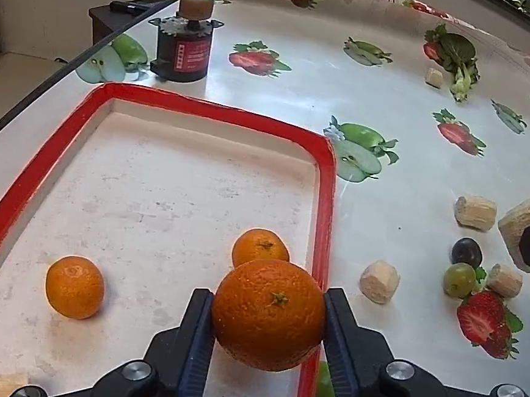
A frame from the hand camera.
the round orange tangerine at (269, 316) grasp width: 3.4 cm
point-to-point distance the red-rimmed white tray at (323, 193)–the round orange tangerine at (269, 316): 18.3 cm
the red-rimmed white tray at (323, 193) vs the round orange tangerine at (269, 316) closest: The round orange tangerine
